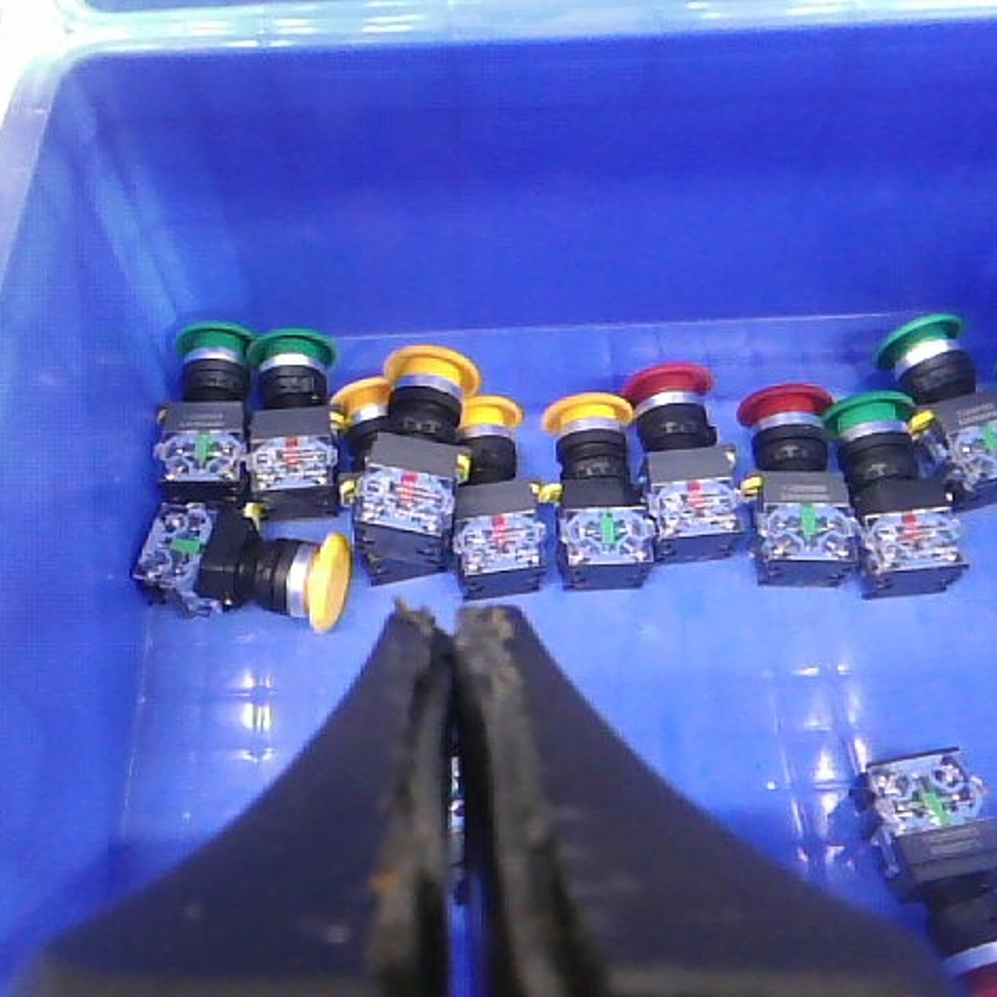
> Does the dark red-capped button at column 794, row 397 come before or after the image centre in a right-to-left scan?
before
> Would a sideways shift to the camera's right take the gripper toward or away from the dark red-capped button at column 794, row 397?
toward
